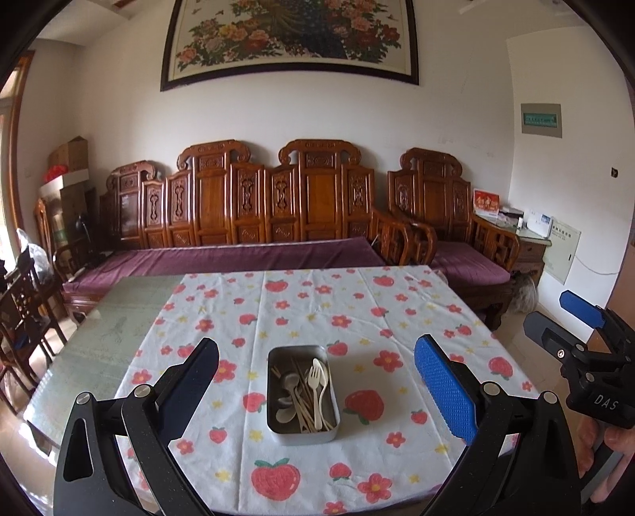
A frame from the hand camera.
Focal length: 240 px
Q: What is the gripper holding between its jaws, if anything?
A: The gripper is not holding anything; its jaws are open and empty.
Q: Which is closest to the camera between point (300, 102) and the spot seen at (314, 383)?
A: spot seen at (314, 383)
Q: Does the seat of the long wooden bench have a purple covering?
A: Yes, the bench's seat has a purple covering.
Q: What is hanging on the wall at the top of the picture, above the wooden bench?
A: A framed picture of flowers
